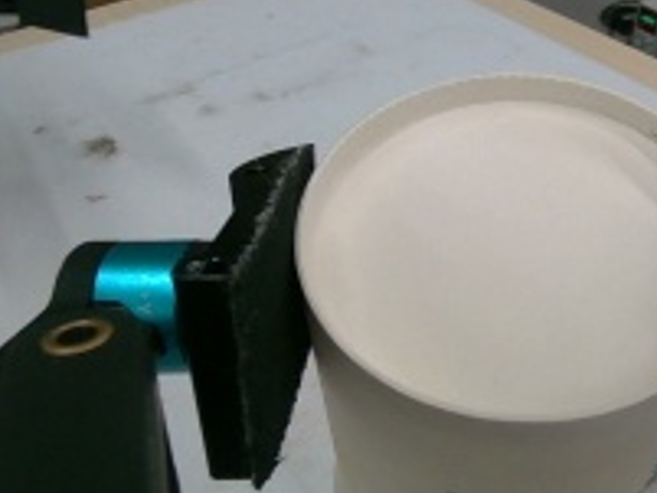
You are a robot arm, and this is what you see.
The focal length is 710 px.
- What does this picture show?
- It shows a black gripper finger touching a large off-white cylindrical object over a pale, smudged surface.
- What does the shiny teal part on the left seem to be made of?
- It seems to be made of coloured metal.
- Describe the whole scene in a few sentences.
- A black gripper finger with a shiny teal joint rests against the side of a large off-white cylindrical object with a raised rim. Beneath them is a pale, stained work surface with a light tan border. Some dark items are partly visible at the top corners.
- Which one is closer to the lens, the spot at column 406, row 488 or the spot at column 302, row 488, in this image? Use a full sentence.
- Of the two, the spot at column 406, row 488 and the spot at column 302, row 488, the one nearest the camera is the spot at column 406, row 488.
